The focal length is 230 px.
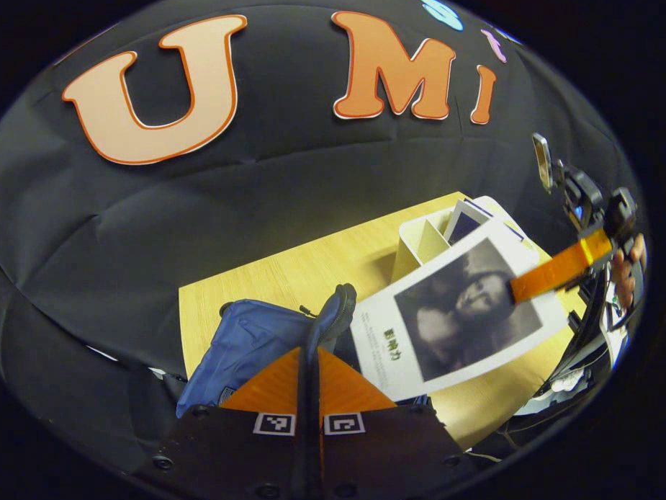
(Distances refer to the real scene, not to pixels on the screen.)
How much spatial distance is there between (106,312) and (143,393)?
0.921 ft

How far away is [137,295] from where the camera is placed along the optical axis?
1.388 ft

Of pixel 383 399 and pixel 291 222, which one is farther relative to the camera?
pixel 291 222

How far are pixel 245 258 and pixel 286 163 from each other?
31.4cm

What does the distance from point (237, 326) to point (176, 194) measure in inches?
11.92

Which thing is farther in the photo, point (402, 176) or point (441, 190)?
point (441, 190)

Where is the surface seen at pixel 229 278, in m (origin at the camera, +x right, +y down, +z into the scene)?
(-0.280, 0.088, 0.575)

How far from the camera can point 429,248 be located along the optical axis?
46.5 cm

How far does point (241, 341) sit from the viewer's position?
0.327 meters

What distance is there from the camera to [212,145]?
31.2cm

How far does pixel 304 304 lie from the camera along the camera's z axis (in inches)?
20.33

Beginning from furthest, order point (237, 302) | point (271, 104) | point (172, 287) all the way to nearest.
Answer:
point (172, 287) → point (237, 302) → point (271, 104)

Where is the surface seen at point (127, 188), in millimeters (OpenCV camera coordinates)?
(-366, -136, 281)

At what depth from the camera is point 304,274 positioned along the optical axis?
58.3 cm

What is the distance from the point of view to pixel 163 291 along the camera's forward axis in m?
0.495

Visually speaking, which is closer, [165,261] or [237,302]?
[237,302]

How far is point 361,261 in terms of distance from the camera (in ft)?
1.993

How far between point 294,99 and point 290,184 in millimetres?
204

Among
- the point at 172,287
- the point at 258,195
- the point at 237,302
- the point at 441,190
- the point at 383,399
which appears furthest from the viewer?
the point at 441,190

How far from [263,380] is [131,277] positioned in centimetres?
54.3

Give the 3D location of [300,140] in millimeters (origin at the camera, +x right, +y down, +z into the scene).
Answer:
(-53, -232, 381)

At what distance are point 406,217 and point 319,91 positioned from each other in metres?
0.527

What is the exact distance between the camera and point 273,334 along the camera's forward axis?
344 mm
